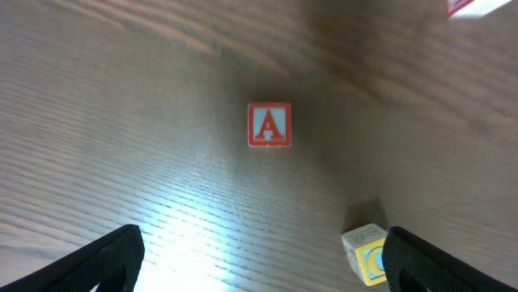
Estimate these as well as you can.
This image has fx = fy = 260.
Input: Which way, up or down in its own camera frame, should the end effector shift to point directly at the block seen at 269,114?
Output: Up
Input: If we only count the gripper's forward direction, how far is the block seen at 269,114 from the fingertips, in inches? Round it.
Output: 4 inches
